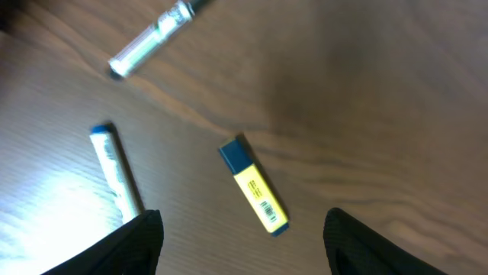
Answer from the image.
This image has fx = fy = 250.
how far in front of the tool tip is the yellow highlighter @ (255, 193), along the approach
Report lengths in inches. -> about 5.5 in
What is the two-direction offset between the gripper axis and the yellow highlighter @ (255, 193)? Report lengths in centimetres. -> 1.4 cm right and 9.0 cm down
